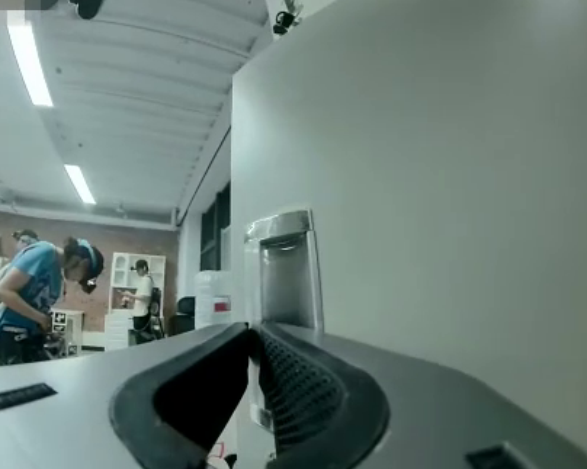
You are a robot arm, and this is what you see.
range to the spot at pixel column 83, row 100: 1.28 metres
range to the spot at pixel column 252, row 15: 1.08 metres
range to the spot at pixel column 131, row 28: 0.89 metres
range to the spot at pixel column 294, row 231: 0.11 metres
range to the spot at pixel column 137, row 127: 1.84 metres
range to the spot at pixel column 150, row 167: 2.59 metres
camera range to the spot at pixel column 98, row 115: 1.50 metres
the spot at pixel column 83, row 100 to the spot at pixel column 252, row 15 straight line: 1.78 metres
